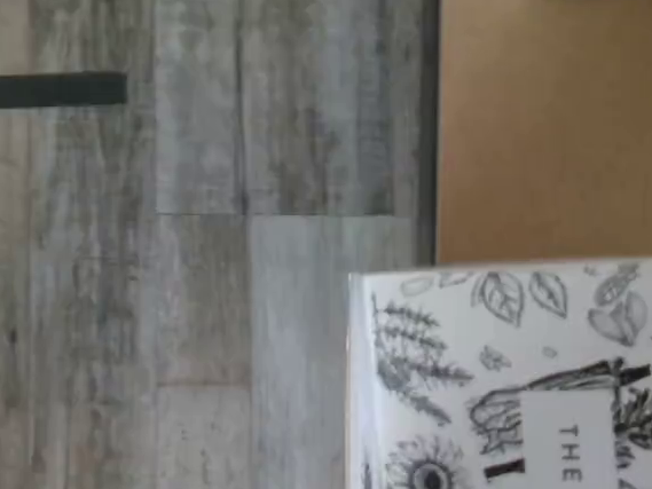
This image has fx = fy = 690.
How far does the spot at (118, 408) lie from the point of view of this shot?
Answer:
The spot at (118, 408) sits about 397 millimeters away.
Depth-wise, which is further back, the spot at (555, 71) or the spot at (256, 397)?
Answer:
I think the spot at (256, 397).
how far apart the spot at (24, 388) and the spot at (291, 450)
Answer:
Around 155 millimeters.
